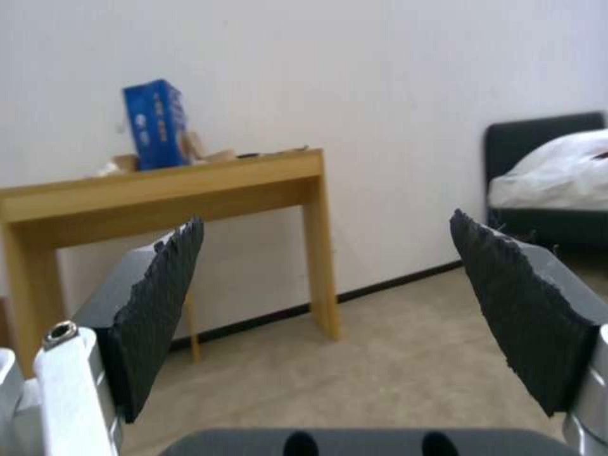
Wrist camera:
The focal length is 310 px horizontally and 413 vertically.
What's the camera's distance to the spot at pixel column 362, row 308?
Its depth is about 1.96 m.
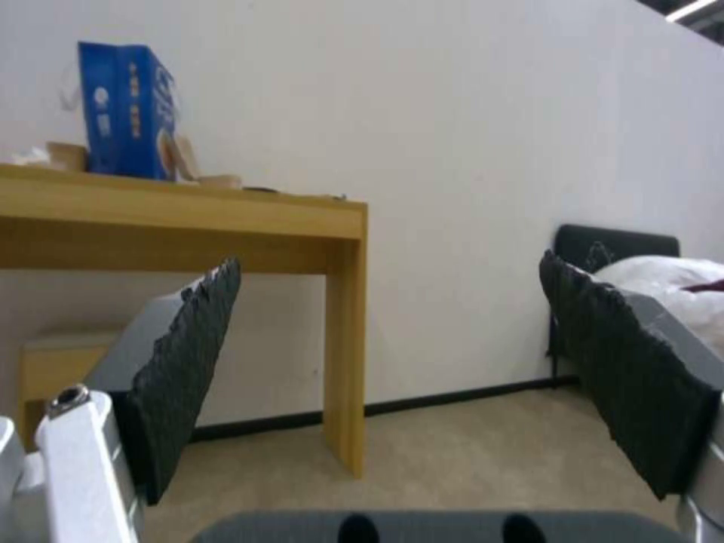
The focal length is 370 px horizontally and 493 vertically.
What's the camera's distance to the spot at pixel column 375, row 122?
Its depth is about 1.82 m.
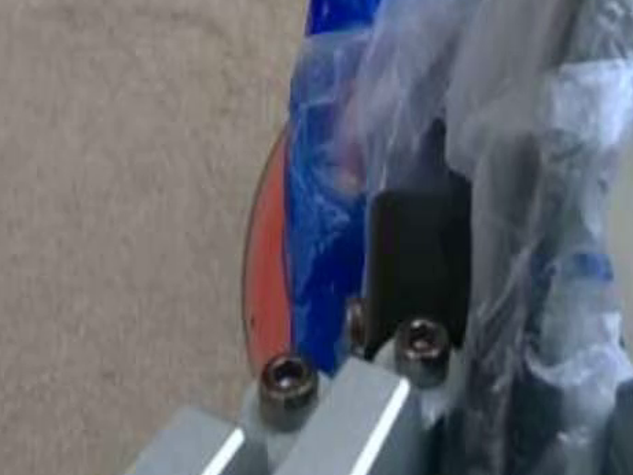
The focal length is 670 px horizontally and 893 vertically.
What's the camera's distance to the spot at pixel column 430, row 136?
Its depth is about 0.13 m.
